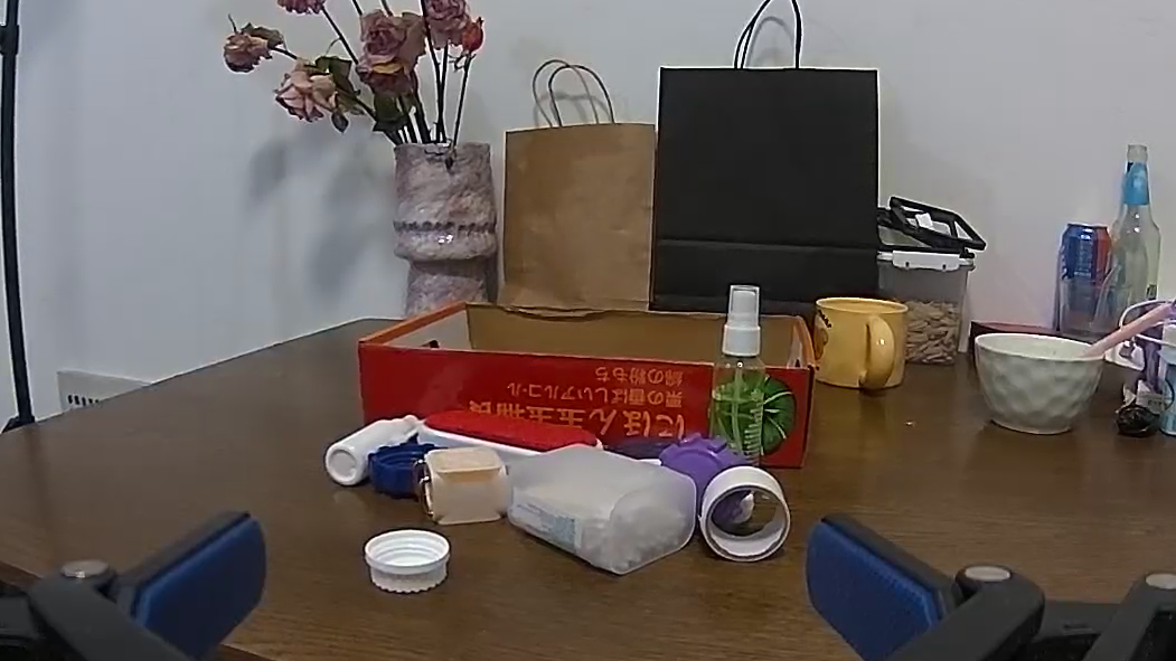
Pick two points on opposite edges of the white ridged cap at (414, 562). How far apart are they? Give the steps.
True size ≈ 4.0 cm
Opposite edges: (365, 562), (448, 562)
Size in pixels = 448 - 365 = 83 px
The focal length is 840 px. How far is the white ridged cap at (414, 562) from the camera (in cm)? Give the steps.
Distance from the camera = focal length × true size / size in pixels = 840 × 4.0 / 83 = 40.5 cm
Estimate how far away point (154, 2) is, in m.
1.277
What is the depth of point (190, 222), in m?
1.309
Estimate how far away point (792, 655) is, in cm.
31.7
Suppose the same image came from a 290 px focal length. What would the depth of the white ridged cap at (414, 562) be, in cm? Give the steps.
Distance from the camera = focal length × true size / size in pixels = 290 × 4.0 / 83 = 14.0 cm
